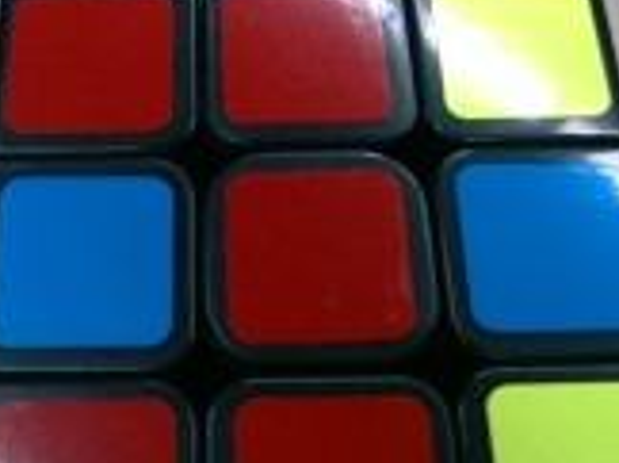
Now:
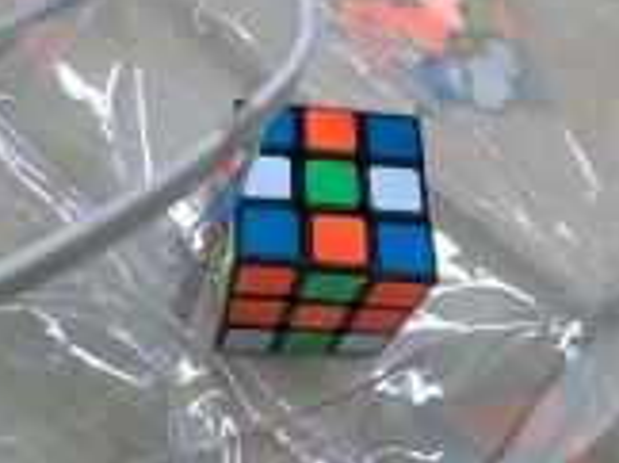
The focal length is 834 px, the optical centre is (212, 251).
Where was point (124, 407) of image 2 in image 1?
hidden
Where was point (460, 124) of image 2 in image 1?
hidden
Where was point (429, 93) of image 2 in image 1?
out of view
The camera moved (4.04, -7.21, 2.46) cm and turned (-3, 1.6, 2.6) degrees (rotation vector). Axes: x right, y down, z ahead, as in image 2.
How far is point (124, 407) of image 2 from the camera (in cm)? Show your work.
In image 1: hidden, so can't triangulate
Depth ≈ 26.1 cm
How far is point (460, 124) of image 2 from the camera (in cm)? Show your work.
In image 1: hidden, so can't triangulate
Depth ≈ 32.3 cm
